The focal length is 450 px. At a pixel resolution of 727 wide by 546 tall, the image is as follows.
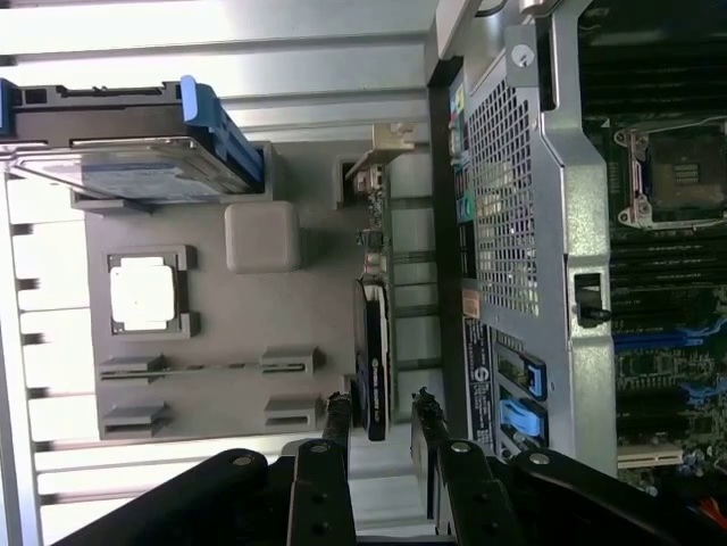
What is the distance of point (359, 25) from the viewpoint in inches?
12.61

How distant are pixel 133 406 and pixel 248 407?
0.268 ft

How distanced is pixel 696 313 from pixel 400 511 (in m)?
0.260

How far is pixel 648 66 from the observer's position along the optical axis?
307 millimetres

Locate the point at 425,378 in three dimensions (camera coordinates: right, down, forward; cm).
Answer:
(4.7, 7.4, 33.2)

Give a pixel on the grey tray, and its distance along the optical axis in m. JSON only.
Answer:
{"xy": [227, 331], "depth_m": 0.321}

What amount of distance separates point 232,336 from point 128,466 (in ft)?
0.418

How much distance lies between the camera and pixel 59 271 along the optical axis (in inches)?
12.65

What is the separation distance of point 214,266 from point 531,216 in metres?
0.220

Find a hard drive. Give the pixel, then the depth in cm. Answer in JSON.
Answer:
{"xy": [125, 171], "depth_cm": 21.2}

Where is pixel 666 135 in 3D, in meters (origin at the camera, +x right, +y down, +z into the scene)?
(0.213, -0.100, 0.310)

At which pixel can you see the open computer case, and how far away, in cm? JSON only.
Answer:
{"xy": [524, 205], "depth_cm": 19.5}

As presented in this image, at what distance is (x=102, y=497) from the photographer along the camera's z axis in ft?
1.083

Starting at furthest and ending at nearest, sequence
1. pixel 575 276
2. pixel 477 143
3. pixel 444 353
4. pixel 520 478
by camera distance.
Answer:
pixel 444 353, pixel 477 143, pixel 575 276, pixel 520 478

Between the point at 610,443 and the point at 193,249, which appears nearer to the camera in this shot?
the point at 610,443

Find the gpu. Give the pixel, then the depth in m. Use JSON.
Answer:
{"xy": [373, 342], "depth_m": 0.248}

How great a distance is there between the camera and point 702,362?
1.044ft

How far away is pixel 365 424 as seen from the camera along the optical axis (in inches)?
10.41

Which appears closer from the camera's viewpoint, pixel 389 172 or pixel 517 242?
pixel 517 242

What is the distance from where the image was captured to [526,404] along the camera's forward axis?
20.0 cm

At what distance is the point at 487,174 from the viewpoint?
0.244m
